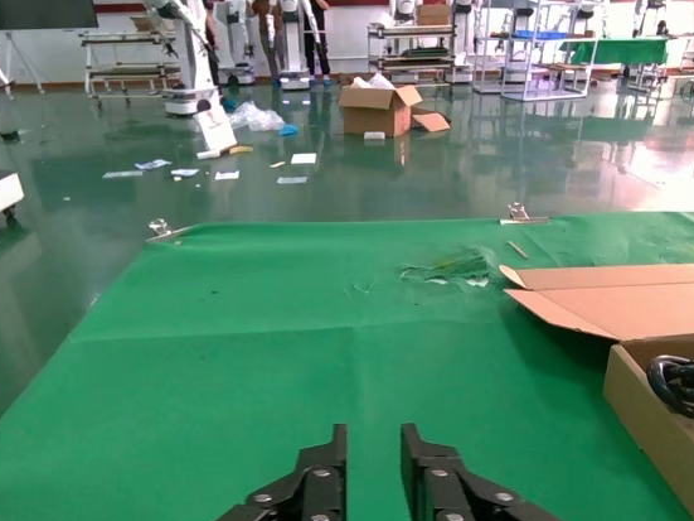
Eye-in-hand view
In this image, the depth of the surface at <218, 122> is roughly 3642 mm.
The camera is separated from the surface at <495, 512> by 112 mm.
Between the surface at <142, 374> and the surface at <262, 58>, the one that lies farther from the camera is the surface at <262, 58>.
